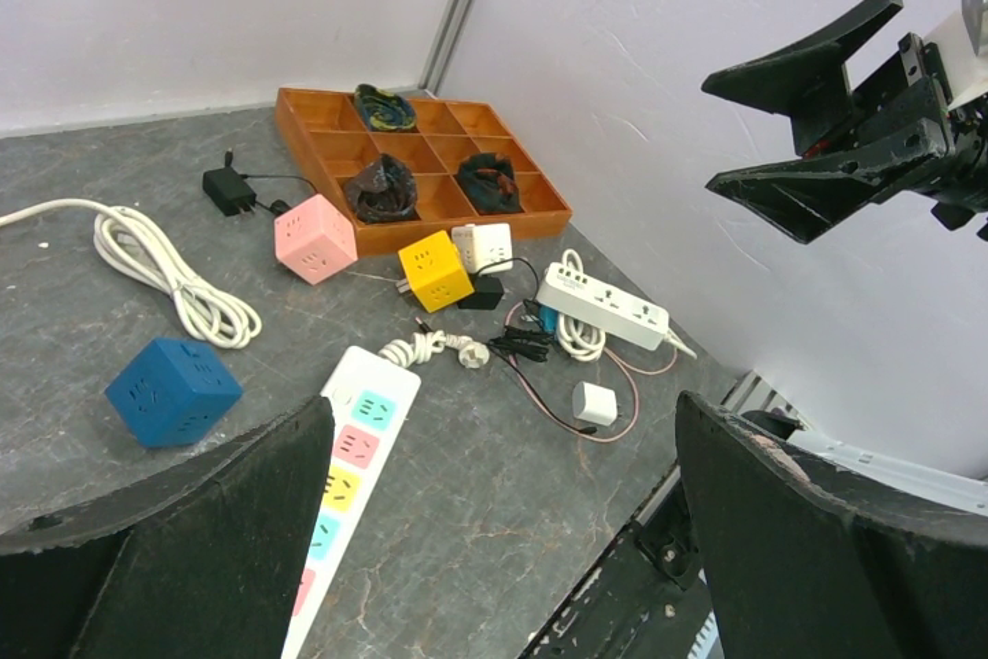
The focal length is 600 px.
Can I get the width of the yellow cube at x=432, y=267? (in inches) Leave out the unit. 2.4
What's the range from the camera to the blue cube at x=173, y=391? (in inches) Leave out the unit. 17.0
